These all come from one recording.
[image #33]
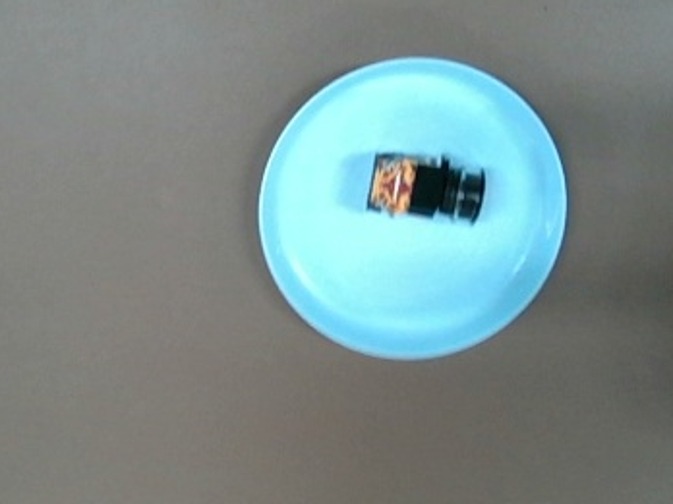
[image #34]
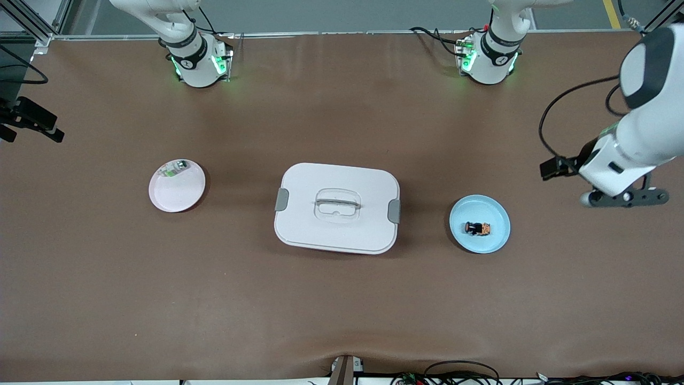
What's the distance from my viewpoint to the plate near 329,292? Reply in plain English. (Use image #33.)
Roughly 490 millimetres from the viewpoint.
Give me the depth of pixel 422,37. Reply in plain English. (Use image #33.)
Maybe 459 millimetres.
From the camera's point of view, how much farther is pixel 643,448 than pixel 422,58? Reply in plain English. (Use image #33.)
81 millimetres more distance.
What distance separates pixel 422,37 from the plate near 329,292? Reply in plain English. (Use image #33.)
It's about 168 millimetres.
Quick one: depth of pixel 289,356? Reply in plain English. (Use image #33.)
It's about 508 millimetres away.
